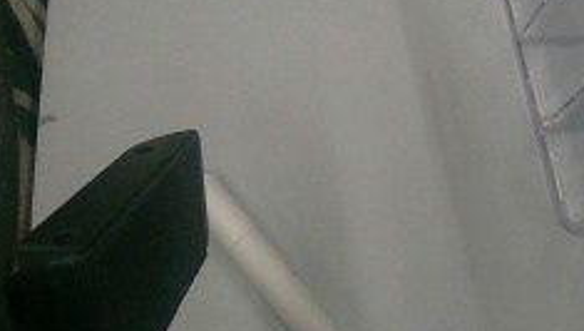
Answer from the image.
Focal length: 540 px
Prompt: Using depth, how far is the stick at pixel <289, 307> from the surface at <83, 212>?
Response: 0.114 m

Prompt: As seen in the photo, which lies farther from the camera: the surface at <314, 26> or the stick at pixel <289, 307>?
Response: the surface at <314, 26>

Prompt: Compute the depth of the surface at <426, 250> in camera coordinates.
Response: 0.196 m

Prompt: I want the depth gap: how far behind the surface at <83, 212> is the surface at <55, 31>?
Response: 0.147 m

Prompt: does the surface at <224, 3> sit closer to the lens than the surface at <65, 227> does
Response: no

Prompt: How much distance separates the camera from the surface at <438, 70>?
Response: 0.219 m

